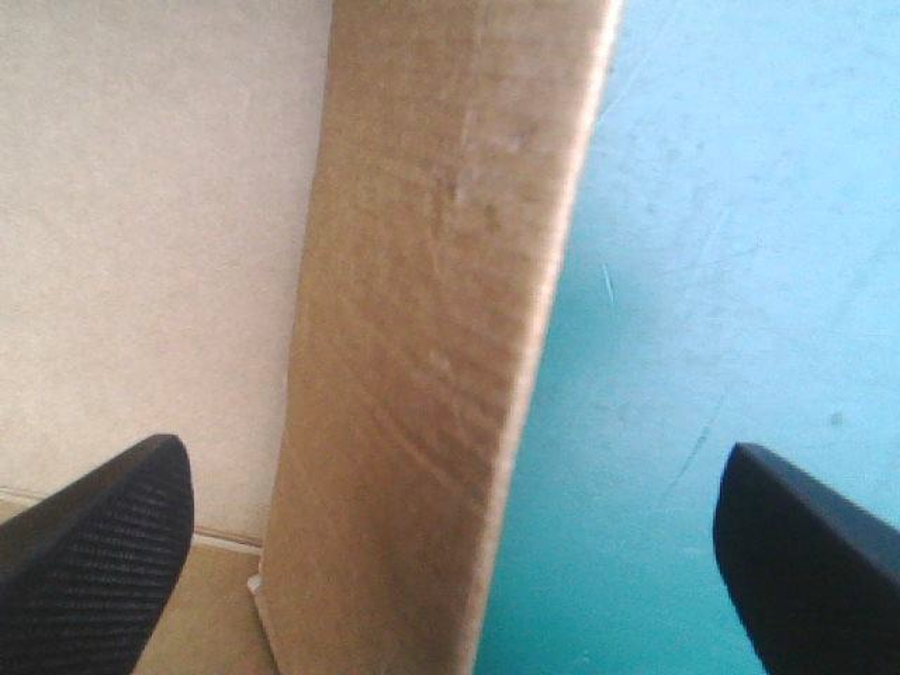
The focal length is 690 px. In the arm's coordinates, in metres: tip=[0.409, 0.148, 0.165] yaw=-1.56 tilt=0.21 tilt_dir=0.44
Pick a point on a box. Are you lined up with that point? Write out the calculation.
Box: pixel (163, 141)
Spot straight below the gripper: (455, 487)
Offset right in the image ≈ -0.089 m
Offset up in the image ≈ 0.062 m
Image right, in the arm's axes = (cos(yaw), sin(yaw)) = (cos(-1.56), sin(-1.56)) = (0.011, -1.000)
Image up, in the arm's axes = (-sin(yaw), cos(yaw)) = (1.000, 0.011)
Move = offset right · image right + offset up · image up = -0.089 · (0.011, -1.000) + 0.062 · (1.000, 0.011) = (0.061, 0.090) m
Target = tip + move = (0.409, 0.148) + (0.061, 0.090) = (0.470, 0.238) m
Distance to move = √(0.061² + 0.090²) = 0.109 m
Lined up (within 0.02 m)? 0.109 ≥ 0.02, so no
